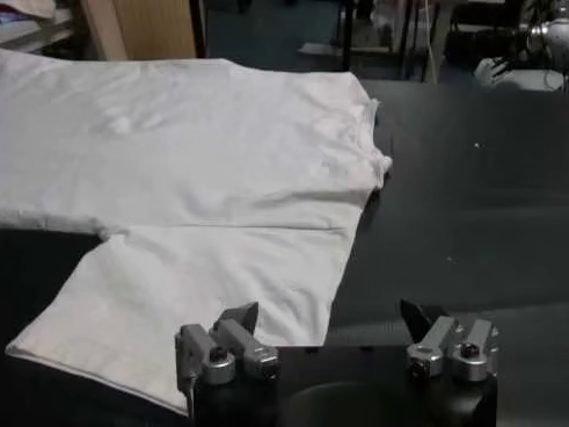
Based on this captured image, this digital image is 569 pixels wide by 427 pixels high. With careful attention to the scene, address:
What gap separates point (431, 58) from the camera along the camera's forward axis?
1.564 metres

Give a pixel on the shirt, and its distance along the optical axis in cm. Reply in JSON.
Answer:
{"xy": [195, 151], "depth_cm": 44.8}

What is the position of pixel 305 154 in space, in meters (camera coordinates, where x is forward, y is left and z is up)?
(0.438, -0.025, 0.067)

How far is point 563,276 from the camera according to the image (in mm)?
291

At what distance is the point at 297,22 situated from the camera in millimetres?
4387

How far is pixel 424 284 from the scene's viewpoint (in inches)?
11.35

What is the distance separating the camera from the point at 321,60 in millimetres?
3348

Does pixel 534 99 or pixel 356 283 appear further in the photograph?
pixel 534 99

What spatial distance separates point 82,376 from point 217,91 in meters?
0.450

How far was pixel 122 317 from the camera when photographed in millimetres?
268

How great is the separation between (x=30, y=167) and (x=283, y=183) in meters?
0.269

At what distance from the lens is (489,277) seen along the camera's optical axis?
29.2 centimetres

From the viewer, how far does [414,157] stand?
439 millimetres

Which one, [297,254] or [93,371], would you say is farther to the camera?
[297,254]

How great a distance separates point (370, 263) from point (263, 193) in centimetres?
13.2

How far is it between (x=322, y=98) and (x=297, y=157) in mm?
173

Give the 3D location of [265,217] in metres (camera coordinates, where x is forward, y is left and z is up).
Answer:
(0.353, 0.016, -0.004)

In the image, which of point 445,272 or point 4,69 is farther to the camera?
point 4,69
